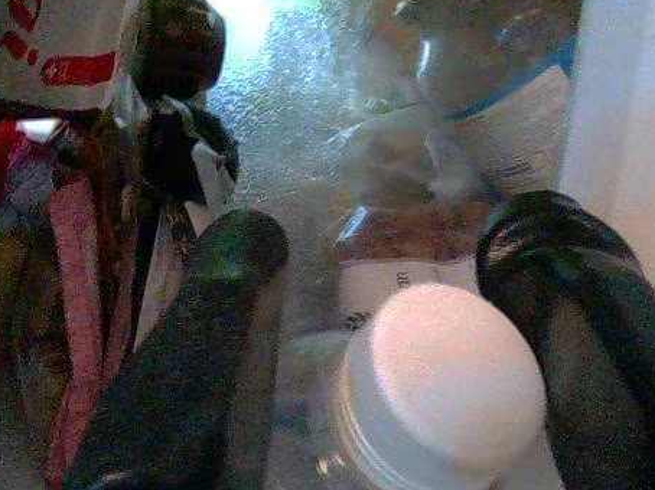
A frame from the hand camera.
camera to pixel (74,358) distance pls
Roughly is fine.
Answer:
27 centimeters.
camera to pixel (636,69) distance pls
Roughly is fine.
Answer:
9 centimeters.
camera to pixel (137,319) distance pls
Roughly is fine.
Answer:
27 centimeters.
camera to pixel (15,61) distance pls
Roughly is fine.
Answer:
22 centimeters.
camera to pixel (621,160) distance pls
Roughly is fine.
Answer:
9 centimeters.
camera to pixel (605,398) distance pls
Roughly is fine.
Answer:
7 centimeters.
